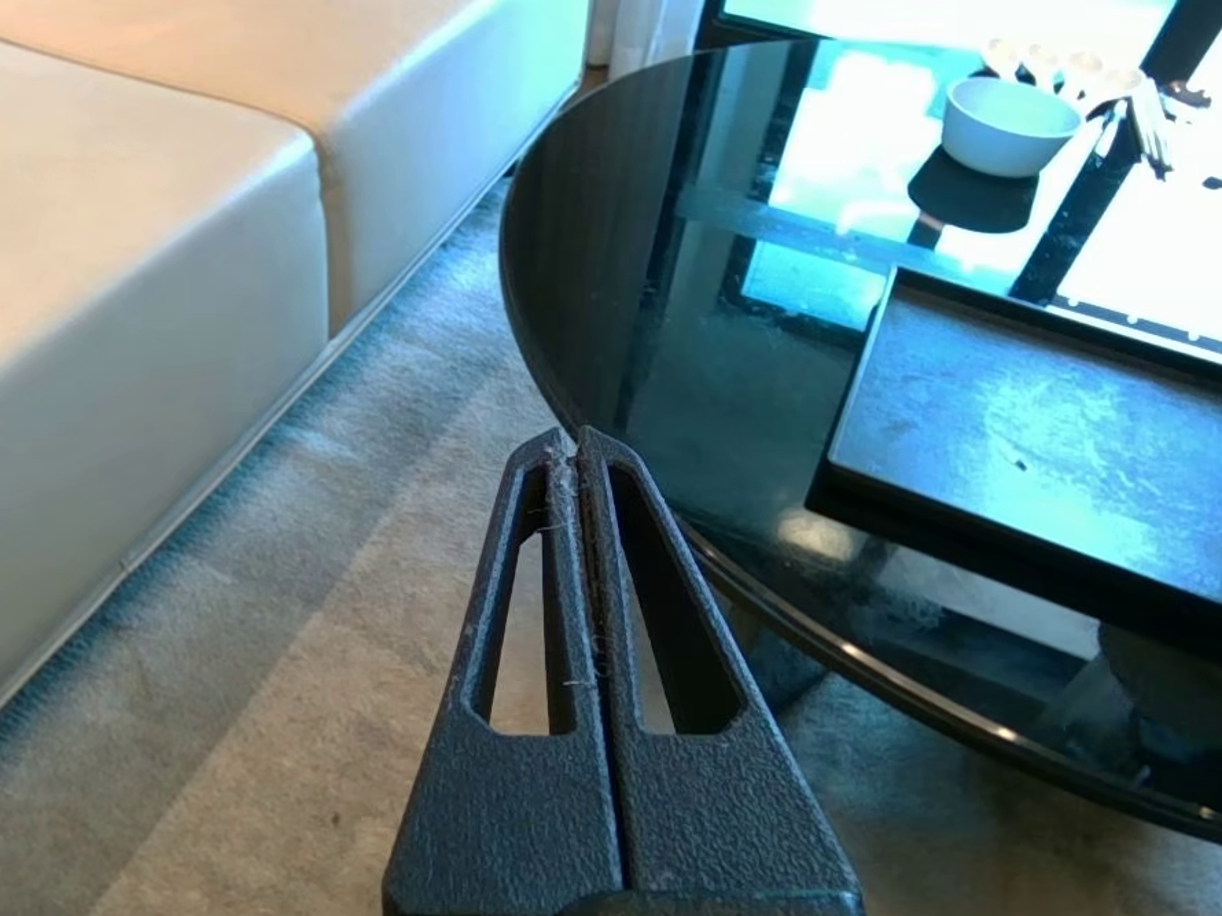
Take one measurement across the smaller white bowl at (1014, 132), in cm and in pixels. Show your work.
Actual size ≈ 10.3 cm
Edges: (944, 114), (1062, 144)
Size in pixels = √((1062 - 944)² + (144 - 114)²) = 122 px
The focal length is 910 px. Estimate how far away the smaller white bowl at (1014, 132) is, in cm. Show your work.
Distance from the camera = focal length × actual size / size in pixels = 910 × 10.3 / 122 = 76.8 cm
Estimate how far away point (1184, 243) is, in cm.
76.6
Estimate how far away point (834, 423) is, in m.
0.56
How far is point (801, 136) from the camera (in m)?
0.85
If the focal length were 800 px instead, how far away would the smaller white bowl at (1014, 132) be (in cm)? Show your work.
Distance from the camera = focal length × actual size / size in pixels = 800 × 10.3 / 122 = 67.5 cm
